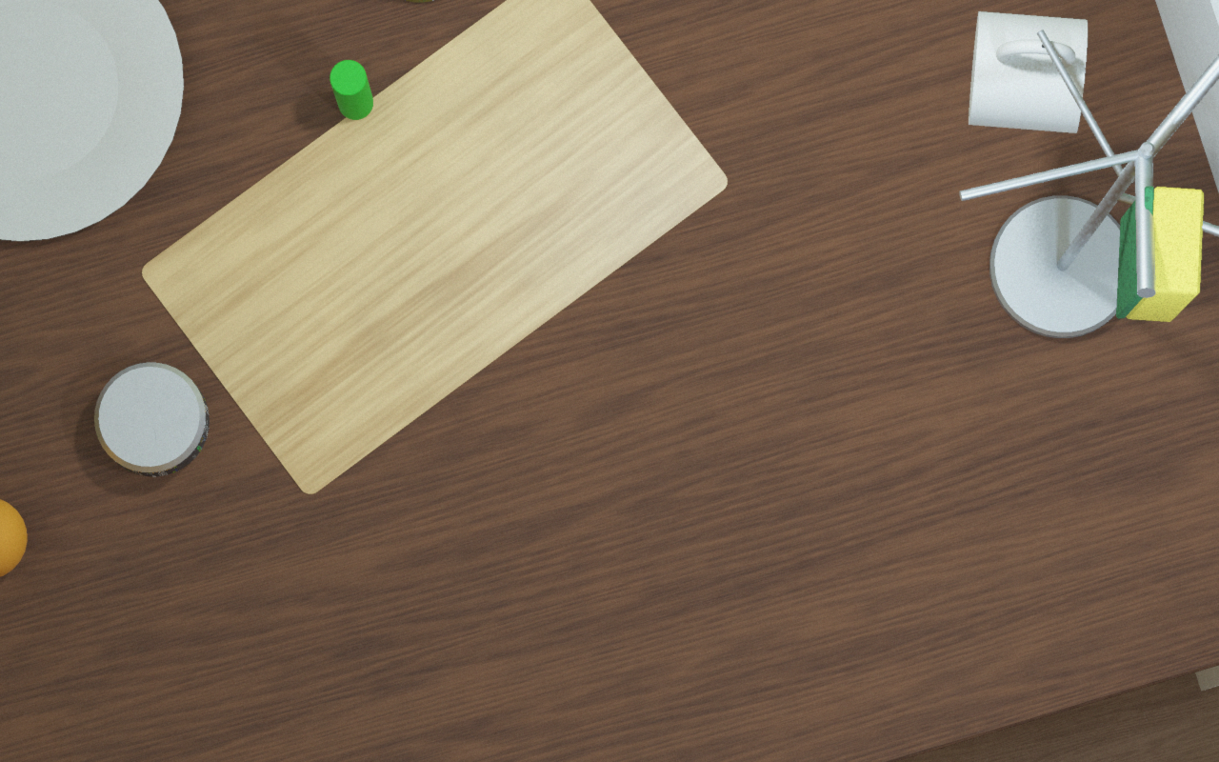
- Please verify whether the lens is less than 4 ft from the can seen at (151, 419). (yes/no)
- No.
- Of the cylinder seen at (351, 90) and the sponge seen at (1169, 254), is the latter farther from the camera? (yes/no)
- No.
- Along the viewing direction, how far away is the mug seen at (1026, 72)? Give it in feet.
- 7.7 ft.
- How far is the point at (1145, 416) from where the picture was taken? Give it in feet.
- 8.6 ft.
